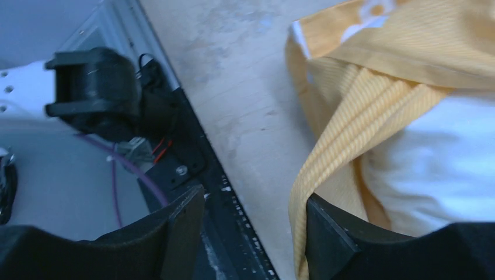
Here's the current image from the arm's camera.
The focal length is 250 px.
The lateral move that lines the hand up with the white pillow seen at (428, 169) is 0.104 m to the right.
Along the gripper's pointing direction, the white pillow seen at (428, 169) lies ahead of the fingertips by 0.006 m.
